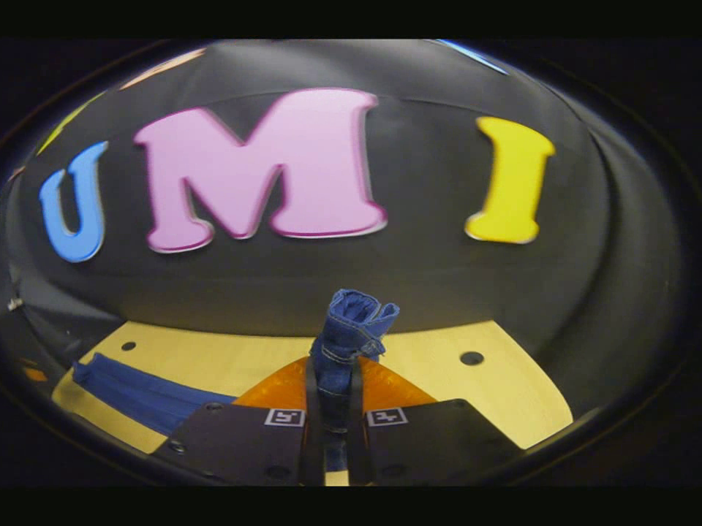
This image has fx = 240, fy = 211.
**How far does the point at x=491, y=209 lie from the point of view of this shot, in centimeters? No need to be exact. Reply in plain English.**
Seen from the camera, the point at x=491, y=209 lies at a depth of 27 cm.

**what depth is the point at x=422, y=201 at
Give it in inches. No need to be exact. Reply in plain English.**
From the lens, the point at x=422, y=201 is about 10 in away.

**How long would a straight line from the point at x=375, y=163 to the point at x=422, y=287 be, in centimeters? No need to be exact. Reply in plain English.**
The point at x=375, y=163 and the point at x=422, y=287 sit about 20 cm from each other.

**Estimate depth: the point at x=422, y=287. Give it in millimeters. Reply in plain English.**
From the viewpoint of this photo, the point at x=422, y=287 is 321 mm away.

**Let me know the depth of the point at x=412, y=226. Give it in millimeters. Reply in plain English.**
The camera sees the point at x=412, y=226 at a depth of 265 mm.

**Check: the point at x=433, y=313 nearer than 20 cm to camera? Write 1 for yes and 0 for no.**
0

